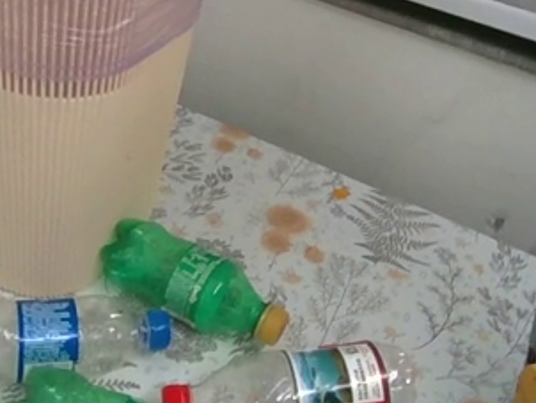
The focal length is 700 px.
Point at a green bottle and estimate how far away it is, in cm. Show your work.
Location: (155, 267)
Opposite edges: (109, 243), (282, 330)
Size in pixels = √((282 - 109)² + (330 - 243)²) = 194 px
Physical size ≈ 15.9 cm
Distance from the camera = focal length × physical size / size in pixels = 700 × 15.9 / 194 = 57.4 cm
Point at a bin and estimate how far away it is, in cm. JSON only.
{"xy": [25, 55], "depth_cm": 44.7}
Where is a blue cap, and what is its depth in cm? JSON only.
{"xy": [155, 331], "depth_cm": 52.0}
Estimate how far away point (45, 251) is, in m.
0.550
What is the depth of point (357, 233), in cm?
72.6
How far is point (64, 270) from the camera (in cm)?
56.7
